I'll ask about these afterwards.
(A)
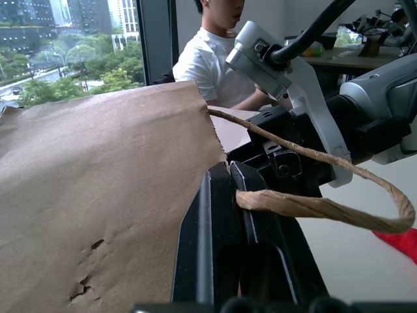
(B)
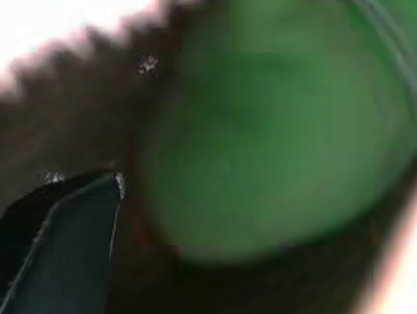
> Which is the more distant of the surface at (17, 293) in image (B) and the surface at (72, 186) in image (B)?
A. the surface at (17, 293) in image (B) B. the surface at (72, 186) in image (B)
B. the surface at (72, 186) in image (B)
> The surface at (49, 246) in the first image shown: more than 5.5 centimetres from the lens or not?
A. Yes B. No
A. Yes
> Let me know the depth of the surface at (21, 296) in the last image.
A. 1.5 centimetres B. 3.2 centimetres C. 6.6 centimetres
C. 6.6 centimetres
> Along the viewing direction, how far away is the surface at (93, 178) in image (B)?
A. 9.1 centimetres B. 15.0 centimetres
A. 9.1 centimetres
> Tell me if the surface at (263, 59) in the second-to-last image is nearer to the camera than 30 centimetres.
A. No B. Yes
B. Yes
